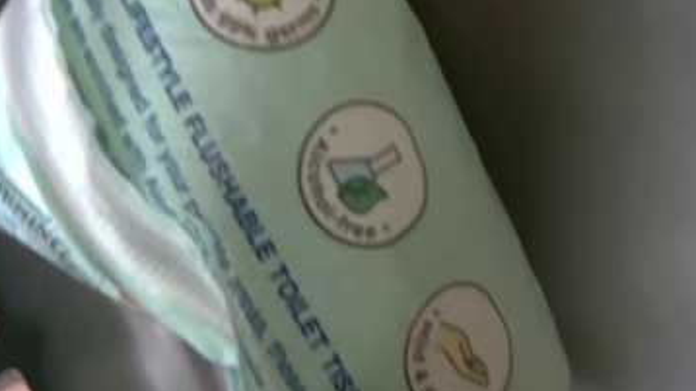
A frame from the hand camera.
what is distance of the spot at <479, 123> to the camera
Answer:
3.9 in.
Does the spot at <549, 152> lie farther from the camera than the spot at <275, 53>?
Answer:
Yes.
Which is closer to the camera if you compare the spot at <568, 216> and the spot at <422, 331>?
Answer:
The spot at <422, 331>.
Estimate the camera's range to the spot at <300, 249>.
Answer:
2.5 in.
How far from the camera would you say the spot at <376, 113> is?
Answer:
2.6 in.
